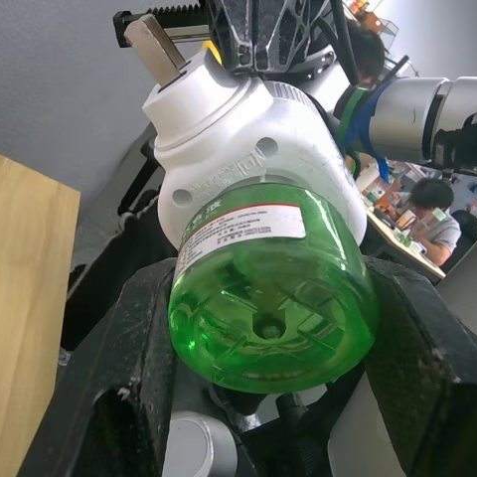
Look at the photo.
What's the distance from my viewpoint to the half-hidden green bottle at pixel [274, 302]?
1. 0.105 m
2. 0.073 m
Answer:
2
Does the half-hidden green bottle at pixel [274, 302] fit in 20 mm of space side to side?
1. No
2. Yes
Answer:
1
